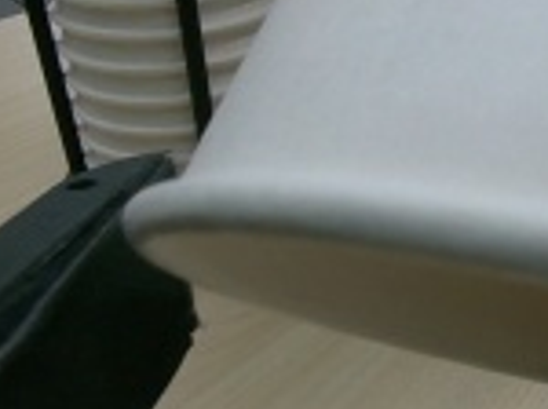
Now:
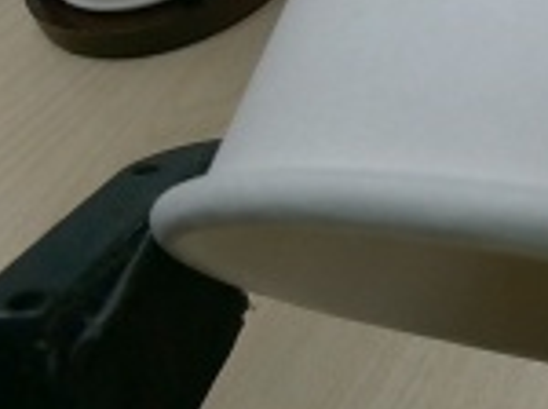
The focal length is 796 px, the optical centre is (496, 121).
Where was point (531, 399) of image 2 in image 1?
out of view
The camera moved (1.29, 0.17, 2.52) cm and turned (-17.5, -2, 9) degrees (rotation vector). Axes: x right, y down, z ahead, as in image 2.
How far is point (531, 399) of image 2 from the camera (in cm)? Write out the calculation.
In image 1: out of view, so can't triangulate
Depth: about 17.3 cm
